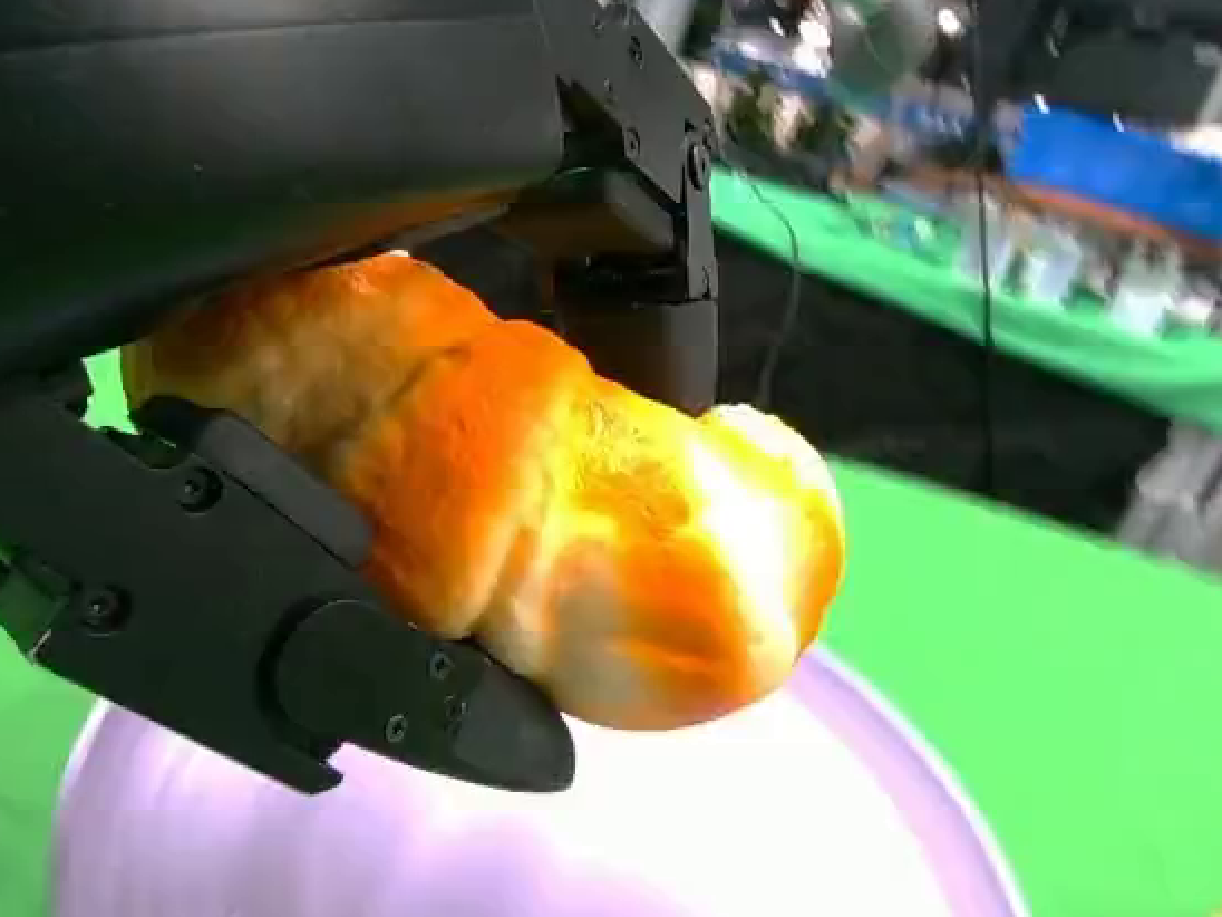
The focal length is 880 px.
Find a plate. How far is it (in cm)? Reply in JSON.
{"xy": [837, 840], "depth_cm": 21.0}
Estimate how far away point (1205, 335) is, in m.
0.85
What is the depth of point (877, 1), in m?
1.34
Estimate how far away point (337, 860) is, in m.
0.18
